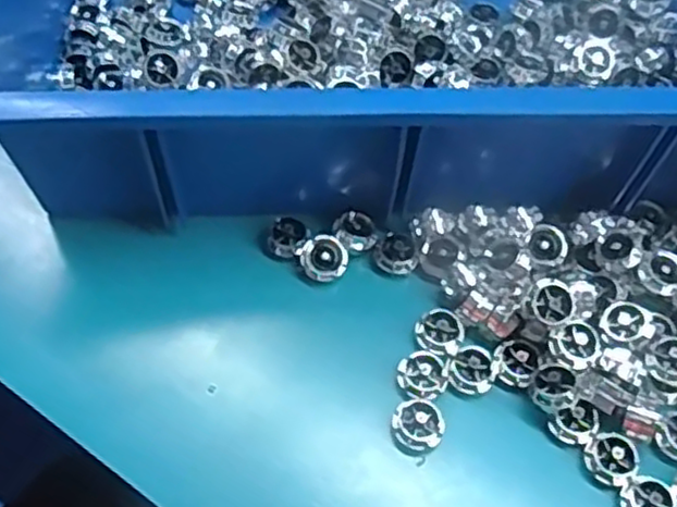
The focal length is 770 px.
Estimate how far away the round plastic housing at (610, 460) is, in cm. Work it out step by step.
Opposite edges: (582, 460), (639, 460)
True span ≈ 2.7 cm
Span in pixels = 639 - 582 = 57 px
Distance = focal length × true span / span in pixels = 770 × 2.7 / 57 = 36.5 cm
